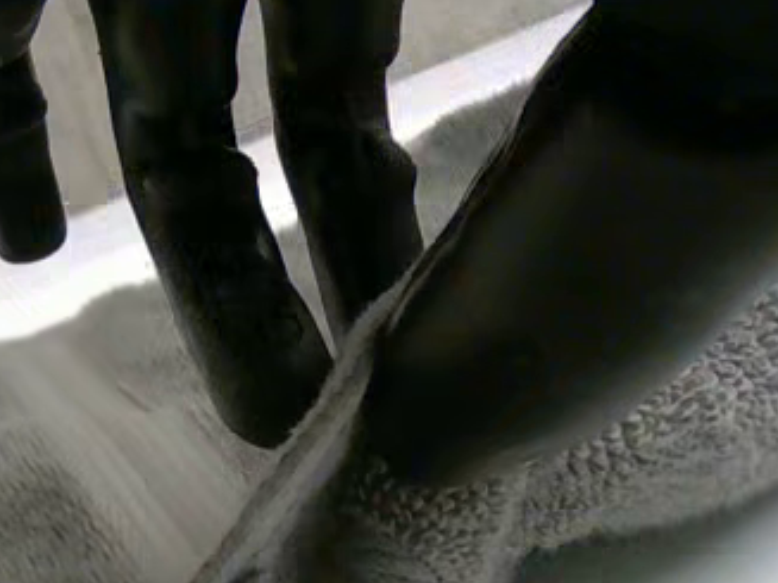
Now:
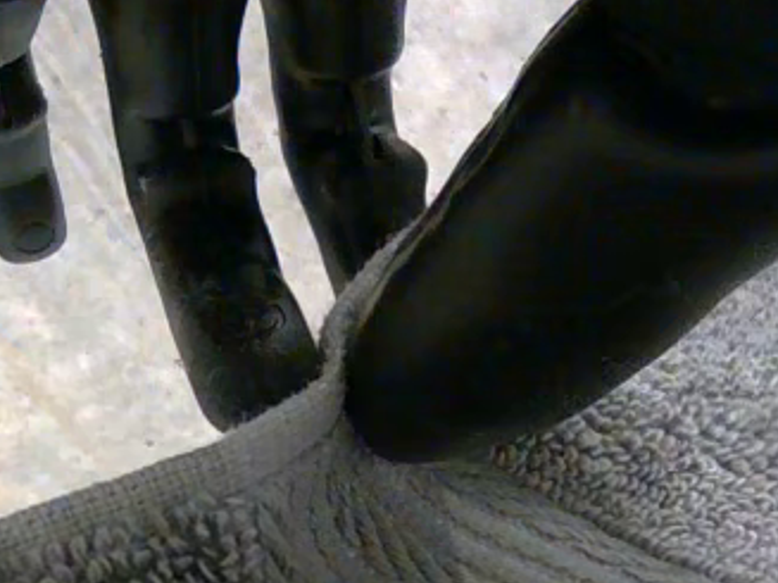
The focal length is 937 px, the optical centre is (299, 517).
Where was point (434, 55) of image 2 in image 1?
out of view
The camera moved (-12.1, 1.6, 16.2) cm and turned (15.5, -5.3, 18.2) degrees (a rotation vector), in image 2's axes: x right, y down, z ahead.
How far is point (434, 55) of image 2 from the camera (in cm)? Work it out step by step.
Match in image 1: out of view, so can't triangulate
Estimated depth ≈ 64.2 cm
